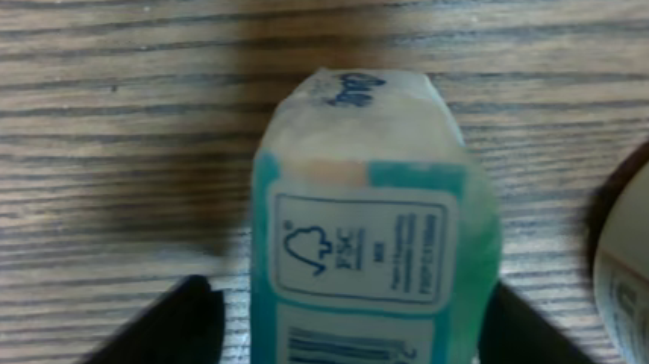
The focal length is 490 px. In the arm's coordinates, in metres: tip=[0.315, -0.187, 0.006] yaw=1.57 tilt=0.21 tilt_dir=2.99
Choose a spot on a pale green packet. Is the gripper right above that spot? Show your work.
Pale green packet: pixel (376, 252)
Going straight down, the gripper lands at: (330, 267)
Offset right in the picture ≈ 0.004 m
Offset up in the picture ≈ 0.028 m
Picture right, in the arm's axes = (cos(yaw), sin(yaw)) = (cos(1.57), sin(1.57)) = (0.001, 1.000)
Picture up, in the arm's axes = (-sin(yaw), cos(yaw)) = (-1.000, 0.001)
Move = offset right × picture right + offset up × picture up = 0.004 × (0.001, 1.000) + 0.028 × (-1.000, 0.001) = (-0.028, 0.004) m
New position = tip + move = (0.315, -0.187) + (-0.028, 0.004) = (0.287, -0.183) m
Distance to move = √((-0.028)² + 0.004²) = 0.028 m
Lined up (within 0.02 m)? 0.028 ≥ 0.02, so no
